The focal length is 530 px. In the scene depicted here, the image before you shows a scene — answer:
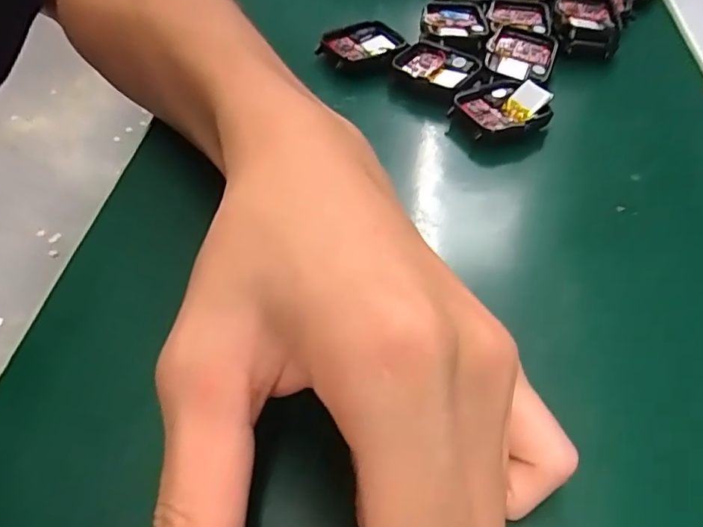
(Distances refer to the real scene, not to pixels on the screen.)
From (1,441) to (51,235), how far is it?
1225 millimetres

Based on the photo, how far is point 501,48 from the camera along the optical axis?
0.998 ft

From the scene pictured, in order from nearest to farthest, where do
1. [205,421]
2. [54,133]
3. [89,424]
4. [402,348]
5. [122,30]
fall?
[402,348] → [205,421] → [89,424] → [122,30] → [54,133]

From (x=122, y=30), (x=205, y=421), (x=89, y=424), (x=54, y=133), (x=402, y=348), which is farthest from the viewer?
(x=54, y=133)

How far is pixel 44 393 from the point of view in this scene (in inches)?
7.07

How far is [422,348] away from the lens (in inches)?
3.95

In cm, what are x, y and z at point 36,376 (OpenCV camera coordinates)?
(-10.0, 3.7, 18.1)

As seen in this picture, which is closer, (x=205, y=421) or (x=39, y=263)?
(x=205, y=421)

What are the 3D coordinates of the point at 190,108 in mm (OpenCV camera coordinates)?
(-58, -56, 210)

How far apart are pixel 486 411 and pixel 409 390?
2.3cm

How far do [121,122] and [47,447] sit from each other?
143.8 cm

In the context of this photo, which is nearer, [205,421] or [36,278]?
[205,421]

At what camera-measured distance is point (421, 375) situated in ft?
0.321

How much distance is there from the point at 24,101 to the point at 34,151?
0.153 meters

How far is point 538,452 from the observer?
139mm

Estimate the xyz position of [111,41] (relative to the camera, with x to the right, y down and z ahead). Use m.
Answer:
(-0.102, -0.095, 0.254)

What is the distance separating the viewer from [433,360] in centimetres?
10.0

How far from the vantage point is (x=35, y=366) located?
182mm

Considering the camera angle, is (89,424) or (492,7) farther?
(492,7)

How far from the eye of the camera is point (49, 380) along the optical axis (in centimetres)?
18.1

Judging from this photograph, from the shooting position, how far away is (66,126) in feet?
4.897

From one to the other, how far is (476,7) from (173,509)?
0.325 m
